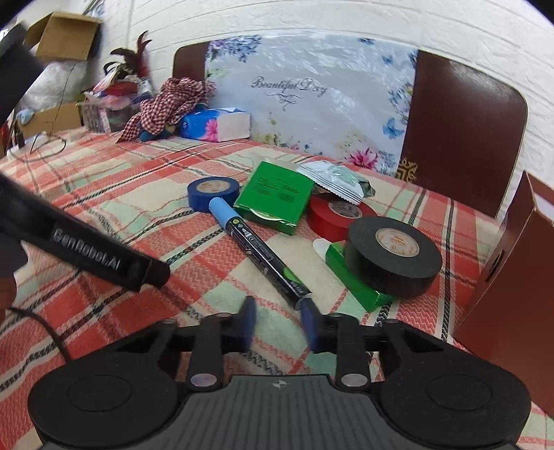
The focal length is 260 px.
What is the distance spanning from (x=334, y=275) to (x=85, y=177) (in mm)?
388

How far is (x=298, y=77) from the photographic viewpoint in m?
0.422

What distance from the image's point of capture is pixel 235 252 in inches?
7.95

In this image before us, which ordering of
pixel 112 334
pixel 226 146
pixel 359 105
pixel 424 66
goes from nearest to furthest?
pixel 112 334, pixel 424 66, pixel 359 105, pixel 226 146

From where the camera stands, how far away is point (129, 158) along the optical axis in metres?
0.386

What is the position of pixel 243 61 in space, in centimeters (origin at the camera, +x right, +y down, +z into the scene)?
(-8.3, -39.5, 45.9)

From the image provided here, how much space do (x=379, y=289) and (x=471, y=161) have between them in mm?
342

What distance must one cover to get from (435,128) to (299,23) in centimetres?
33.8

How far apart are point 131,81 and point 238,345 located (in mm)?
876

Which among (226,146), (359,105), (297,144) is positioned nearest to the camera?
(359,105)

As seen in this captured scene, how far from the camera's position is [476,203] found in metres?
0.344

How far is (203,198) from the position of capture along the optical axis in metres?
0.244

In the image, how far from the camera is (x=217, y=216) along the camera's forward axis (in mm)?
228

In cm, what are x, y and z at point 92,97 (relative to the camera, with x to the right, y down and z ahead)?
(-56.8, -43.3, 52.2)

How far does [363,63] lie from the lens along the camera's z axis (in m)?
0.350

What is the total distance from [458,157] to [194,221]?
40.8cm

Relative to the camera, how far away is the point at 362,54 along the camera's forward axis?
1.122 ft

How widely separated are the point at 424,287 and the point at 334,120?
0.375 metres

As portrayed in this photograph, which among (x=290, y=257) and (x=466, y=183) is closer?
(x=290, y=257)

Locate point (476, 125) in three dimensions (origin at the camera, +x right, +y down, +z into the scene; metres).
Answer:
(0.316, -0.187, 0.292)

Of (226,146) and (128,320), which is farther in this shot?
(226,146)

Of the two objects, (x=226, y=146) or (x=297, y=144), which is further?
(x=297, y=144)

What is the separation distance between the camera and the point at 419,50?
290 millimetres
